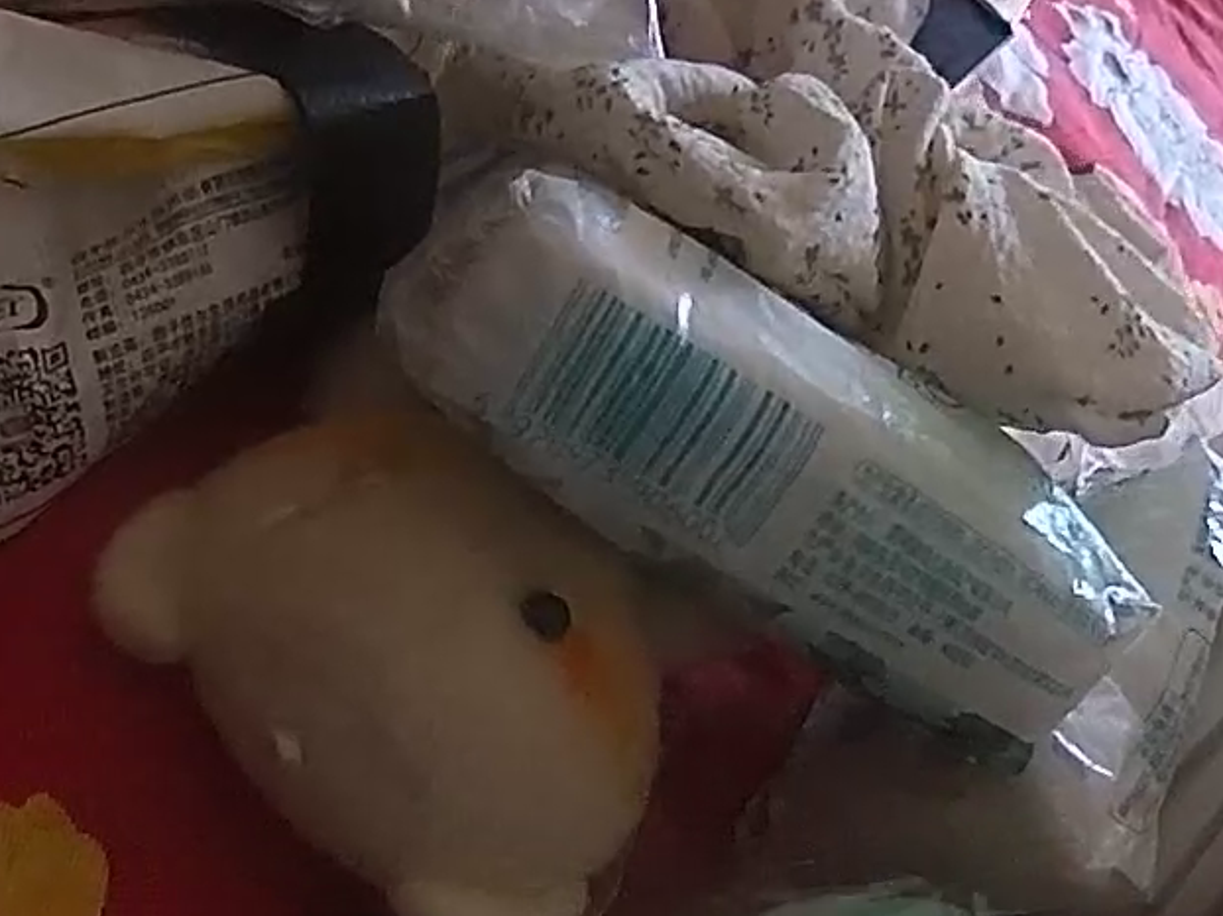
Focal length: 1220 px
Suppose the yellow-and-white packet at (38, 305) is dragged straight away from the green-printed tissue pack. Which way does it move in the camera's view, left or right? left
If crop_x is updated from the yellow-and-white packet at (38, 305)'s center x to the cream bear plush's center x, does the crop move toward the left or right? right
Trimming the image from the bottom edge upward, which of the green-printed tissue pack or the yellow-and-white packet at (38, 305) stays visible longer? the yellow-and-white packet
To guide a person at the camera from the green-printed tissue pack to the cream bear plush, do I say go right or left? left
